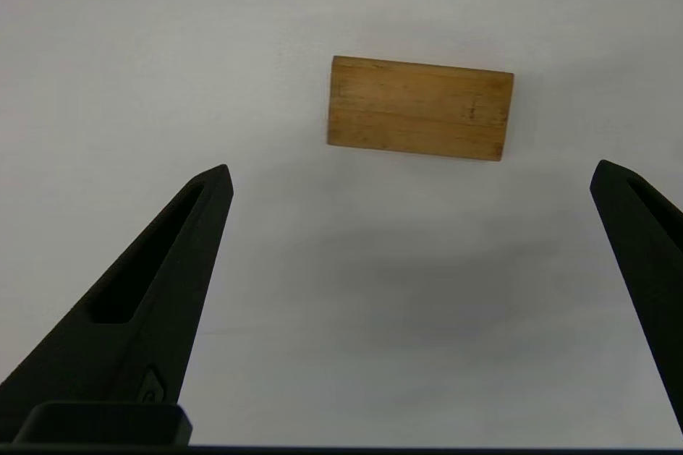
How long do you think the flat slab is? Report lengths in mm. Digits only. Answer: 66
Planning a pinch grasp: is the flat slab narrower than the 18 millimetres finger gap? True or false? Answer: False
